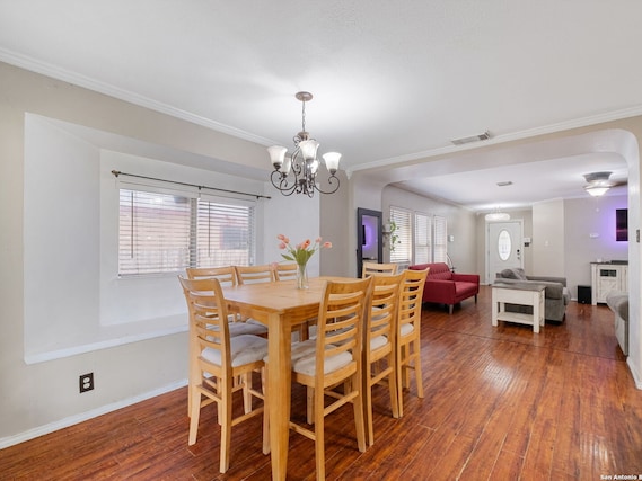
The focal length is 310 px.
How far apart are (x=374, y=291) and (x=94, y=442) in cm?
211

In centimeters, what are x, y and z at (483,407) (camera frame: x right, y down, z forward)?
(129, 132, 239)

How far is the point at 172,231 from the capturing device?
140 inches

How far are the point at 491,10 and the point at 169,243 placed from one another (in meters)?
3.45

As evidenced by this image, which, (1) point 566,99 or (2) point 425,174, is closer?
(1) point 566,99

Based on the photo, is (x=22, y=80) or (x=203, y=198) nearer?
(x=22, y=80)

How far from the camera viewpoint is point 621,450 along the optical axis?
6.03 ft

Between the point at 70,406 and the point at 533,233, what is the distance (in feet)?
29.9

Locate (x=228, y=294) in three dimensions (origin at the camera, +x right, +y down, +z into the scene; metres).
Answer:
(-0.66, 0.39, 2.26)

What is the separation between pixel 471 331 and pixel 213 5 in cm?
475

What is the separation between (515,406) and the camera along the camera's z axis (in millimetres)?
2393

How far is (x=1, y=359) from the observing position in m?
2.10

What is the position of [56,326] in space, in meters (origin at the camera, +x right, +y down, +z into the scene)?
(-2.01, 0.66, 2.48)

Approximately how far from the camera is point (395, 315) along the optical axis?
232 centimetres

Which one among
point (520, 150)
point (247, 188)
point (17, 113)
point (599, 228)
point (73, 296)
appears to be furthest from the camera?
point (599, 228)

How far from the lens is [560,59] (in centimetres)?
196

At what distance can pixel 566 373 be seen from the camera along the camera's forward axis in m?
2.97

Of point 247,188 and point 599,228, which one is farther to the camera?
point 599,228

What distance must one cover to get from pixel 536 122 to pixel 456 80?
1.30m

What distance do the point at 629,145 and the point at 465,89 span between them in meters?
2.00

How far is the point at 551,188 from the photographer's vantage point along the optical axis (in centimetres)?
613

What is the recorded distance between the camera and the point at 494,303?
15.8 ft

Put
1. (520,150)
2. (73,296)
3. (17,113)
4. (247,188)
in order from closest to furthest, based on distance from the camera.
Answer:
(17,113), (73,296), (520,150), (247,188)
